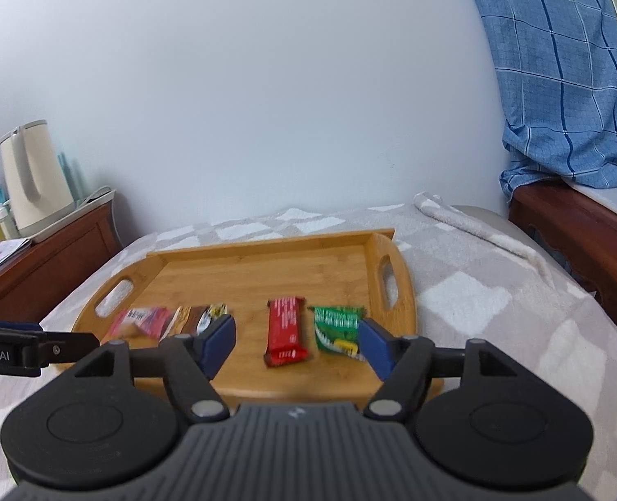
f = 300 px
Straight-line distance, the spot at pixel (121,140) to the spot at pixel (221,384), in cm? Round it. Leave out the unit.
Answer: 71
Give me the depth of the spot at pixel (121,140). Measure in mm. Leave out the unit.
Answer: 636
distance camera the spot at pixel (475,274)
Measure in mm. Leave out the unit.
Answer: 318
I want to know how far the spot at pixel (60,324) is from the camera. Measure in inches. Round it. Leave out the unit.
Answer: 14
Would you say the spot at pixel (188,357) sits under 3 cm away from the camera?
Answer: no
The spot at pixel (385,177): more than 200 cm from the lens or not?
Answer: no
